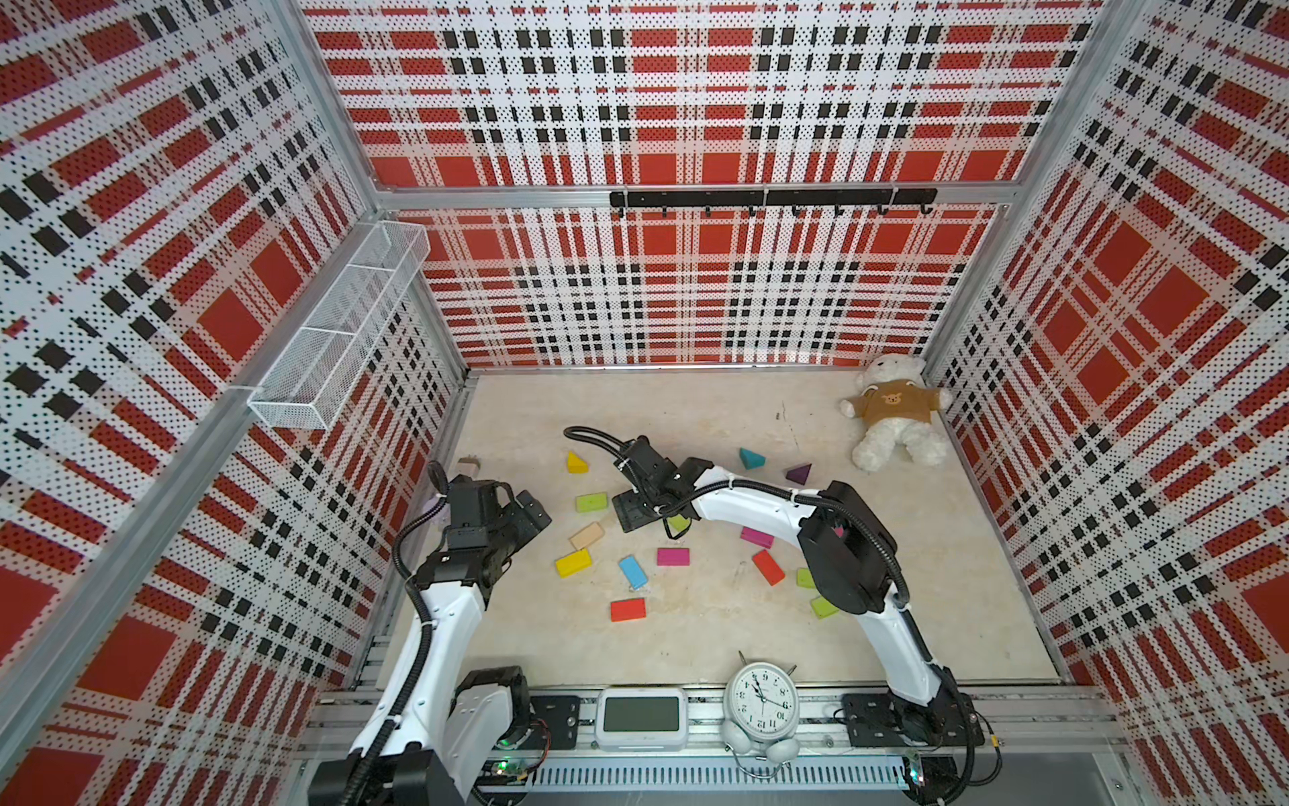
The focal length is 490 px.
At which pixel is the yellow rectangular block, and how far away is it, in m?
(573, 562), 0.914 m
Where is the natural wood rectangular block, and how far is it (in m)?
(587, 536), 0.947 m
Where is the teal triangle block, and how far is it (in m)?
(752, 460), 1.047 m
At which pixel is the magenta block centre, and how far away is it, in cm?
(664, 557), 91.9 cm
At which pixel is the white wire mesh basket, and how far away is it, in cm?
(303, 390), 69.3 cm
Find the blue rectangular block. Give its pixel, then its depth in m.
(635, 574), 0.903 m
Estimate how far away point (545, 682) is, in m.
0.795
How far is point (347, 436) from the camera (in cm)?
85.6
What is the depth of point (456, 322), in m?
1.165
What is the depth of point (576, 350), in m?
1.258
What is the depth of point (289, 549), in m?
0.723
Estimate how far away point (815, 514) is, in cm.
55.6
